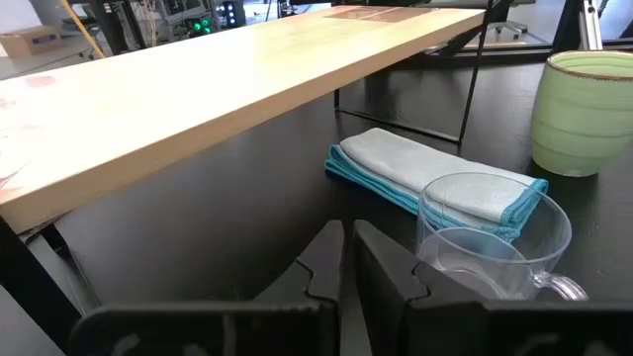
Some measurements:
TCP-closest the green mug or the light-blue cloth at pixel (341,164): light-blue cloth
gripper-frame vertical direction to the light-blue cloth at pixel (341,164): down
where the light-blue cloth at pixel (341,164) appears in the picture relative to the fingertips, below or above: above
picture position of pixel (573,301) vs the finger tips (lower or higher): lower
